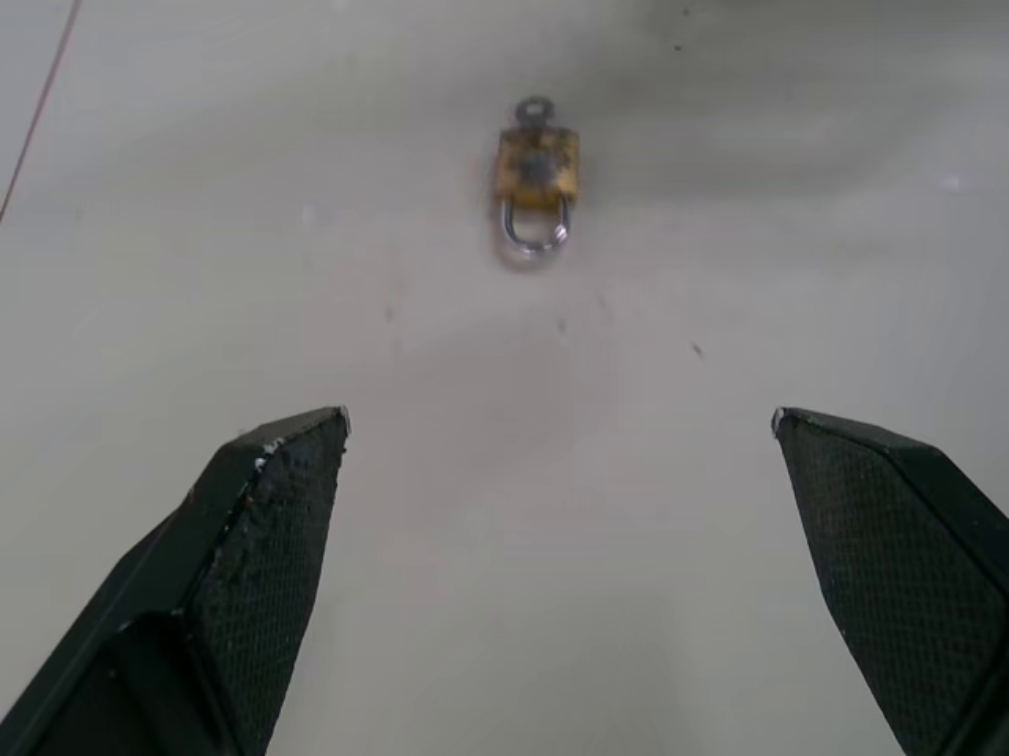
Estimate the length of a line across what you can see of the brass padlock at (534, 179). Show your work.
Actual span: about 2.2 cm
Opposite edges: (495, 179), (577, 181)
Span in pixels = sqrt((577 - 495)^2 + (181 - 179)^2) = 82 px
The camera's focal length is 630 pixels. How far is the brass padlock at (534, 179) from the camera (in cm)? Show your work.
Depth = focal length * actual span / span in pixels = 630 * 2.2 / 82 = 16.9 cm
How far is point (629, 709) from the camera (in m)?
0.096
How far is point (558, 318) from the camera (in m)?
0.154
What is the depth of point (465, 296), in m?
0.158
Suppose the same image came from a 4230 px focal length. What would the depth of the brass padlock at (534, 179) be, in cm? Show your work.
Depth = focal length * actual span / span in pixels = 4230 * 2.2 / 82 = 113.5 cm
